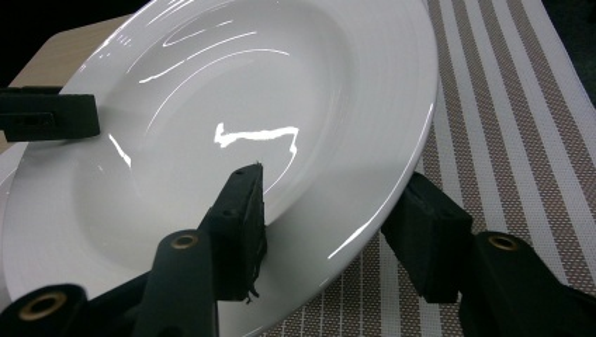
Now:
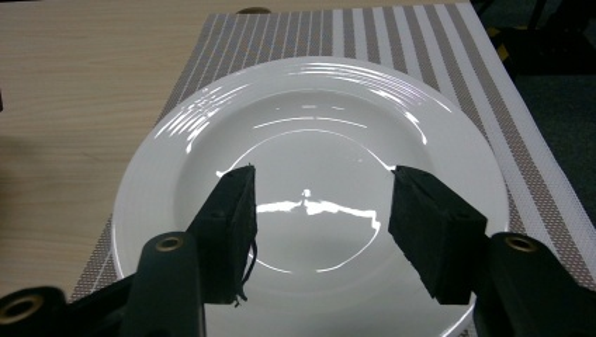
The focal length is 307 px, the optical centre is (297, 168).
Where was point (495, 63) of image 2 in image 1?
[539, 12]
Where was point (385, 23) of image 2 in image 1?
out of view
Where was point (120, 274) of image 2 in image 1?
hidden
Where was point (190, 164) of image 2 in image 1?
hidden
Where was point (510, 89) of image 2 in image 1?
[552, 37]
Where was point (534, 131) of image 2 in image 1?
[573, 77]
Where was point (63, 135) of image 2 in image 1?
hidden
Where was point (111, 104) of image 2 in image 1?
hidden
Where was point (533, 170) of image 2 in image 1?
[566, 114]
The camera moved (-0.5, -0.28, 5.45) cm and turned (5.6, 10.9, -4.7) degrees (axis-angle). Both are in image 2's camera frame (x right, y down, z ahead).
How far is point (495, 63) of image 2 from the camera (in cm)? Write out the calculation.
Same point in image 1: (539, 12)
Lens distortion: small
Corrected for the turn = (539, 12) rotated by (-5.6, -10.9, 4.7) degrees = (458, 78)
Parallax in x = 458 - 495 = -37 px
Pixels from centre = 458 - 297 = 161 px
Depth = (focal length * move right - pixels from centre * move ahead) / parallax = (307 * (-0.5) - 161 * 5.45) / (-37) = (-153.5 - 877.45) / (-37) = -1030.95 / (-37) = 27.9 cm
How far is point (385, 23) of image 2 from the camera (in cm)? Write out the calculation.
Same point in image 1: out of view, so can't triangulate
Estimated depth ≈ 33.1 cm
